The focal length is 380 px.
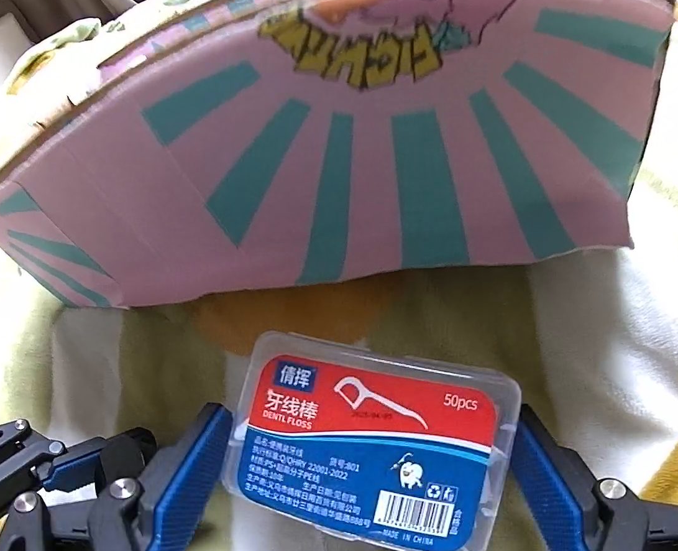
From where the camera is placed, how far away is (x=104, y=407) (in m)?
0.172

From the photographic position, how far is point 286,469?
0.309 ft

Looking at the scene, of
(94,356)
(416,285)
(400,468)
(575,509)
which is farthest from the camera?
(94,356)

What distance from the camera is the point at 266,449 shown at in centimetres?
9.7

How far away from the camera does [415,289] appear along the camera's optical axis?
0.155 m

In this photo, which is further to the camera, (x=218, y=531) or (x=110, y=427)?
(x=110, y=427)

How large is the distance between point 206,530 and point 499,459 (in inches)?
4.81

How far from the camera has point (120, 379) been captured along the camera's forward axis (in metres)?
0.177

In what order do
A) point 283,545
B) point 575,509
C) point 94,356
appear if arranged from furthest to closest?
point 94,356 → point 283,545 → point 575,509

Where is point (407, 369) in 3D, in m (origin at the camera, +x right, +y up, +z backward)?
(0.019, -0.025, -0.100)

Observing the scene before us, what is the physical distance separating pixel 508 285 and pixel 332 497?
0.335 ft

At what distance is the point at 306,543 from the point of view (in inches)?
4.61

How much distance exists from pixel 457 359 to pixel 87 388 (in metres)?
0.200

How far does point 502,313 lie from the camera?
13.7 centimetres

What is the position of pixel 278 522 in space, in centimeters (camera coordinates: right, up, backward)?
(-2.5, -9.4, -12.3)

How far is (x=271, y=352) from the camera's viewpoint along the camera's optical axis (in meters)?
0.110

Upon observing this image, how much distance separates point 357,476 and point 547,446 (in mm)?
52

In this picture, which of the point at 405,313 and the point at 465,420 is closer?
the point at 465,420

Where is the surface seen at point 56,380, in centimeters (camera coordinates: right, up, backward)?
(-18.3, -6.1, -18.8)

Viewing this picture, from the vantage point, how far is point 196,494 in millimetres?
80

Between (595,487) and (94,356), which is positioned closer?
(595,487)

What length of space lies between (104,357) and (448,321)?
0.186 m

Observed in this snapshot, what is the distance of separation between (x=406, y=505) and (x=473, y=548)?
0.92 inches
